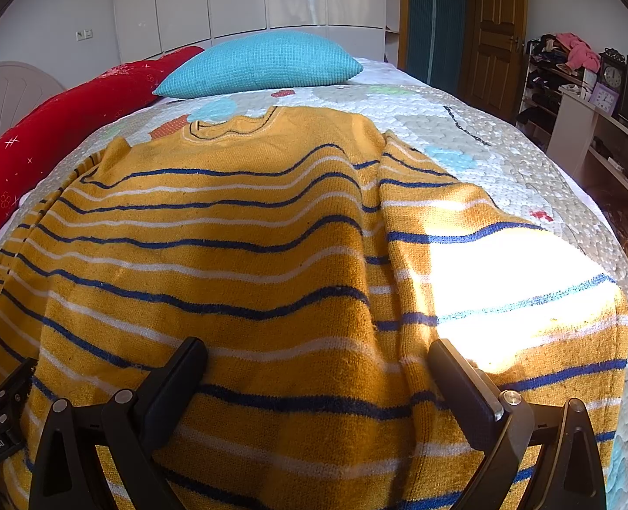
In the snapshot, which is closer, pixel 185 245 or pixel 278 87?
pixel 185 245

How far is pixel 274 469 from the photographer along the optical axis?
0.07m

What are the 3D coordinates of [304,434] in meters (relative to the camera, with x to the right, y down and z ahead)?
(-0.003, 0.057, 0.072)

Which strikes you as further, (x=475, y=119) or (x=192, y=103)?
(x=192, y=103)

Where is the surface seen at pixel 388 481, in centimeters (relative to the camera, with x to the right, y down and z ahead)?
(2.5, 7.8, 6.4)

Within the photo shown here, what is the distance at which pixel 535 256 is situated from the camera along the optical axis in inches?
4.27

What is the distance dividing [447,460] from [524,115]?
2.38 m

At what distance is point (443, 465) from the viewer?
6.6 cm

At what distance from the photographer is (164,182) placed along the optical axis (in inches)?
8.15

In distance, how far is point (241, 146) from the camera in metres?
0.24

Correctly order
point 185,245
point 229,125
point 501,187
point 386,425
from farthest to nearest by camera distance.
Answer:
point 229,125 → point 501,187 → point 185,245 → point 386,425

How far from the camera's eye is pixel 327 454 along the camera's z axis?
6.5cm

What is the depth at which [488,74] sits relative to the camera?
173.6 centimetres

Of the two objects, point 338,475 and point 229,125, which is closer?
point 338,475

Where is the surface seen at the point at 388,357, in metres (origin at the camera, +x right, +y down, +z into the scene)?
(0.032, 0.043, 0.104)

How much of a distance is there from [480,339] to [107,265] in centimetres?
23.2

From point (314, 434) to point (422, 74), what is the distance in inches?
130.82

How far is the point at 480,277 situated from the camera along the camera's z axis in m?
0.12

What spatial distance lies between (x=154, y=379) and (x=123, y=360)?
0.05 meters

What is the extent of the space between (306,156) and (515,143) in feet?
0.98

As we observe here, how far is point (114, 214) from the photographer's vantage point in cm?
19.1

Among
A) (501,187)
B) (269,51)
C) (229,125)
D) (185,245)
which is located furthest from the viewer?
(269,51)
